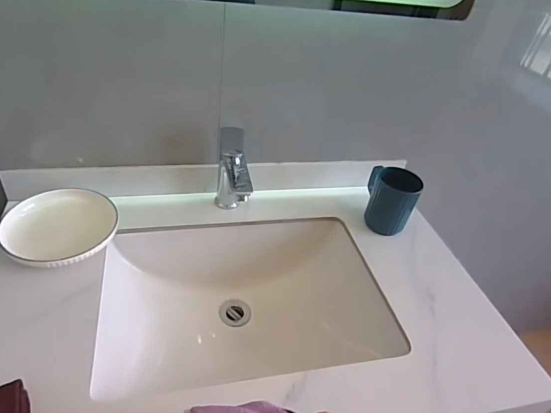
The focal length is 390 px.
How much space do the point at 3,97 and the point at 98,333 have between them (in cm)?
44.9

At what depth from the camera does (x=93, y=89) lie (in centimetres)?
75.9

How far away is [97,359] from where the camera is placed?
0.512 metres

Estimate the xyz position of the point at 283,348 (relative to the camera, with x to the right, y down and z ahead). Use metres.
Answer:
(0.013, 0.243, 0.674)

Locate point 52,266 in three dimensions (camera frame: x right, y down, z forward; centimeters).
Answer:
(-35.3, 9.5, 60.9)

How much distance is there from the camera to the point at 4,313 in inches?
20.86

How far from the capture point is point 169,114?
82.4cm

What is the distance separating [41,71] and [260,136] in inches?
18.40

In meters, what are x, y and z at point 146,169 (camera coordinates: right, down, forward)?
(-0.240, -0.069, 0.720)

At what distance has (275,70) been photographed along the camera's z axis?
0.907 m

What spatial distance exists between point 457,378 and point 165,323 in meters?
0.446

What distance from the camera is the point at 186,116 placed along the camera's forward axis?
0.836 metres

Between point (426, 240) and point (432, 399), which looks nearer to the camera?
point (432, 399)

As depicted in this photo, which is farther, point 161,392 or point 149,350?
point 149,350

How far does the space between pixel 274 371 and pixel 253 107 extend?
58.9 centimetres

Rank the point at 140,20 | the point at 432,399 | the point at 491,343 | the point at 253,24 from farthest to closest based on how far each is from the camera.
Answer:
1. the point at 253,24
2. the point at 140,20
3. the point at 491,343
4. the point at 432,399

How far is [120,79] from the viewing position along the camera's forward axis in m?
0.776

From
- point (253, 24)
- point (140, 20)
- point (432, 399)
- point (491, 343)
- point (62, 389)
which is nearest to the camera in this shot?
point (62, 389)

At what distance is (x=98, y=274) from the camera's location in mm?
614

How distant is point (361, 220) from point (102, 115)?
56.6 cm

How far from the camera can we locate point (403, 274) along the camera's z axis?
695 mm

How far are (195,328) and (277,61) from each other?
0.607m

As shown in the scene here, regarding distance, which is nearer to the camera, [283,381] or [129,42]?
[283,381]
